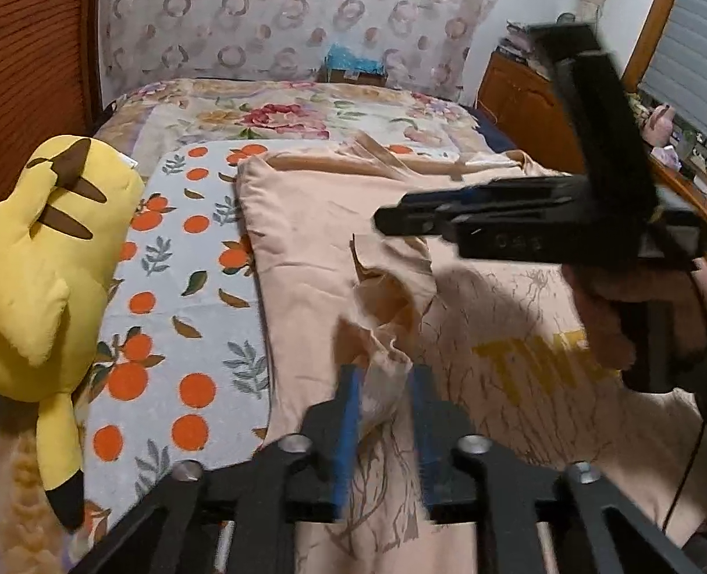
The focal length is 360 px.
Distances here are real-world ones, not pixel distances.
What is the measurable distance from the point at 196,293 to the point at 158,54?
1.993 m

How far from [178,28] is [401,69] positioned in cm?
128.1

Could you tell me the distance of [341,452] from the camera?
0.255 feet

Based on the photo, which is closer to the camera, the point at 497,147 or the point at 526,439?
the point at 526,439

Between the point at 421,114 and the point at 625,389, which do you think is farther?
the point at 421,114

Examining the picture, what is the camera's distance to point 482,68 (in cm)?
183.1

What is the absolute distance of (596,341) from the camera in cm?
15.9

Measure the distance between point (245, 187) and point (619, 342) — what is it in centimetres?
27.0

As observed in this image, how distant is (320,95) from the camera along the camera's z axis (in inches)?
45.18

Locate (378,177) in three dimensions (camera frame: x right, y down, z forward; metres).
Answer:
(0.022, -0.101, 0.320)

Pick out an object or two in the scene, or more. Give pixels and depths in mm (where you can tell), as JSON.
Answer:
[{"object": "yellow plush toy", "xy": [34, 270]}, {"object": "peach T-shirt", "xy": [313, 247], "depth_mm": 235}, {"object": "orange-patterned cloth", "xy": [180, 317], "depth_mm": 195}, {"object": "wooden dresser", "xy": [523, 96], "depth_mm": 1609}]

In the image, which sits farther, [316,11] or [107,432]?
[316,11]

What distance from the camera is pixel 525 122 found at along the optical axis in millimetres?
1634

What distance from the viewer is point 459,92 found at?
6.353ft

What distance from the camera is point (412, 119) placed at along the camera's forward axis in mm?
1138

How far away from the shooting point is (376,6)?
1486mm

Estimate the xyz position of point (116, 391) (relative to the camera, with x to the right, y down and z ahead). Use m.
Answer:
(-0.129, 0.055, 0.156)

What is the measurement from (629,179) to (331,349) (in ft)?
0.571
